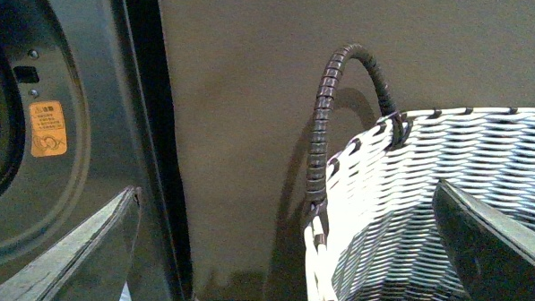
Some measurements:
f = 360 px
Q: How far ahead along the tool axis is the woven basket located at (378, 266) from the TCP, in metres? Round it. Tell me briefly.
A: Around 0.19m to go.
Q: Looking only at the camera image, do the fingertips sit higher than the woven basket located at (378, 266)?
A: Yes.
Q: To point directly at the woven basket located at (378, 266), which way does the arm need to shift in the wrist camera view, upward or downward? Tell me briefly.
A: Down.
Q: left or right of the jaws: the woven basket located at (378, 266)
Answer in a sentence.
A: I'm going with right.
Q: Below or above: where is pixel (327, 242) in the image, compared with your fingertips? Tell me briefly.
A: Pixel (327, 242) appears below the fingertips in the image.
